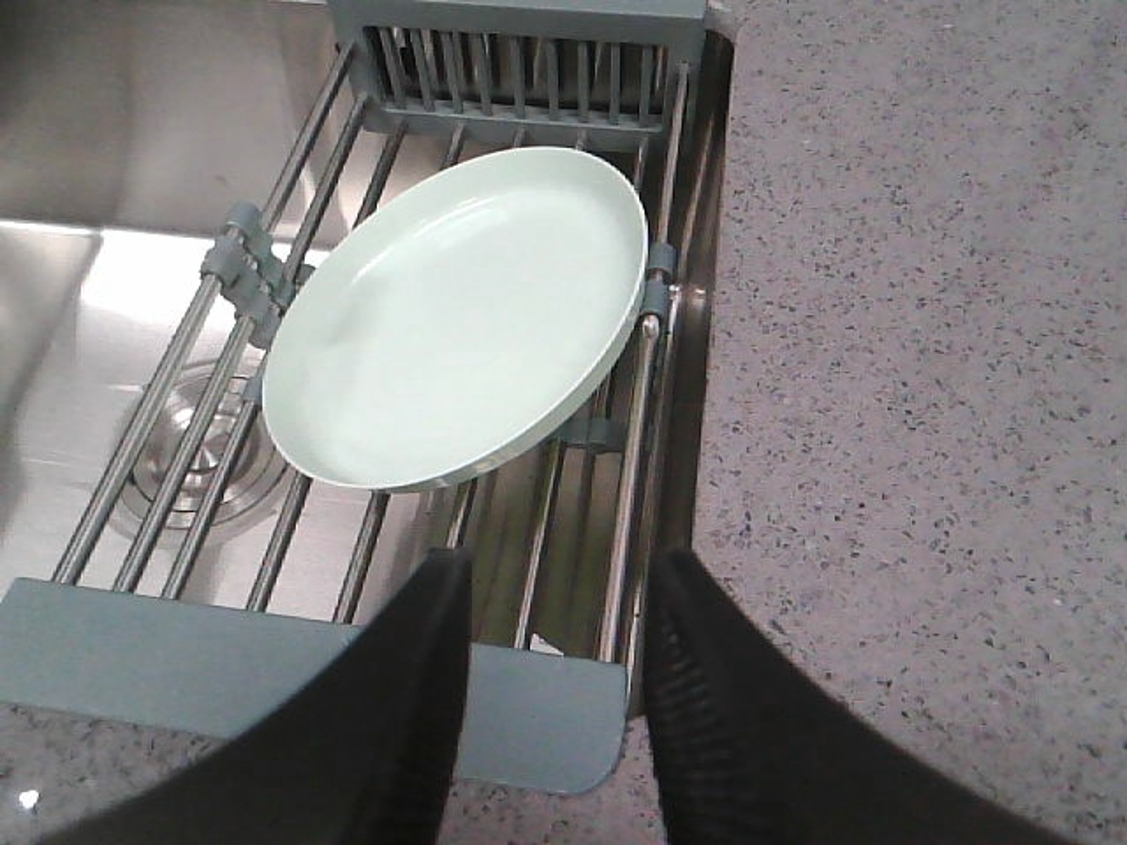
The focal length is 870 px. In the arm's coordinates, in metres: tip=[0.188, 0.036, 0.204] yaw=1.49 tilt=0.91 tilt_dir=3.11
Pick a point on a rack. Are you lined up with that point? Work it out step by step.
Rack: at (178, 661)
Spot straight below the gripper: (578, 750)
Offset right in the image: about -0.113 m
Offset up in the image: about 0.025 m
Image right, in the arm's axes = (cos(yaw), sin(yaw)) = (cos(1.49), sin(1.49)) = (0.081, 0.997)
Image up, in the arm's axes = (-sin(yaw), cos(yaw)) = (-0.997, 0.081)
Move = offset right * image right + offset up * image up = -0.113 * (0.081, 0.997) + 0.025 * (-0.997, 0.081) = (-0.034, -0.111) m
Target = tip + move = (0.188, 0.036) + (-0.034, -0.111) = (0.154, -0.075) m
Distance to move = sqrt((-0.034)^2 + (-0.111)^2) = 0.116 m
Lined up (within 0.02 m)? 0.116 >= 0.02, so no
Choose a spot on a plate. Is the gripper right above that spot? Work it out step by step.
Plate: at (460, 317)
Spot straight below the gripper: (578, 750)
Offset right in the image: about -0.052 m
Offset up in the image: about 0.187 m
Image right, in the arm's axes = (cos(yaw), sin(yaw)) = (cos(1.49), sin(1.49)) = (0.081, 0.997)
Image up, in the arm's axes = (-sin(yaw), cos(yaw)) = (-0.997, 0.081)
Move = offset right * image right + offset up * image up = -0.052 * (0.081, 0.997) + 0.187 * (-0.997, 0.081) = (-0.191, -0.037) m
Target = tip + move = (0.188, 0.036) + (-0.191, -0.037) = (-0.003, -0.001) m
Distance to move = sqrt((-0.191)^2 + (-0.037)^2) = 0.195 m
Lined up (within 0.02 m)? 0.195 >= 0.02, so no
